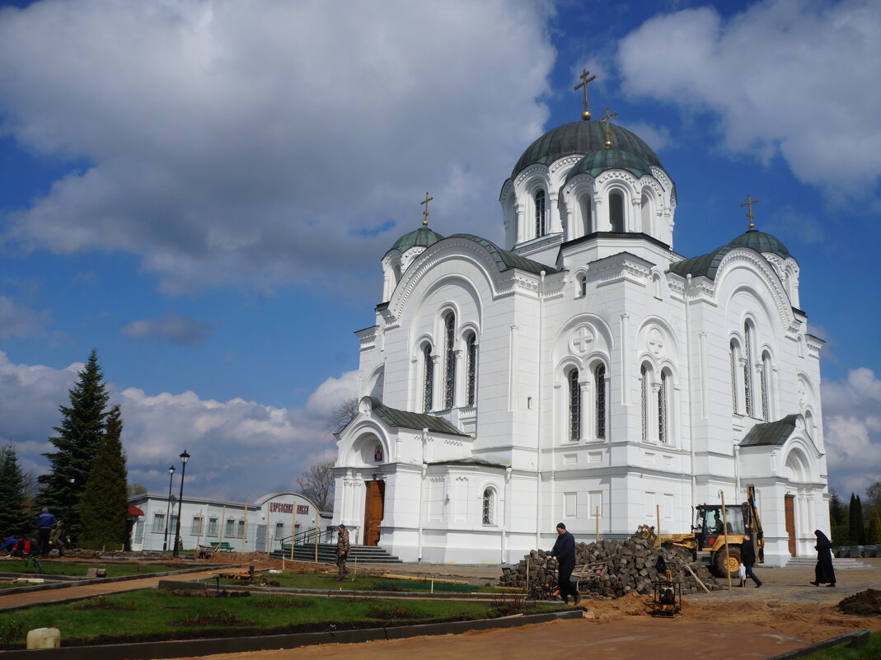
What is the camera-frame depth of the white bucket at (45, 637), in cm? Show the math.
Edge pixels: (26, 639), (60, 637)
True size across the line of sight ≈ 33.6 cm
Size in pixels = √((60 − 26)² + (639 − 637)²) = 34 px
Focal length ≈ 810 px
Depth = focal length × true size / size in pixels = 810 × 33.6 / 34 = 800.5 cm
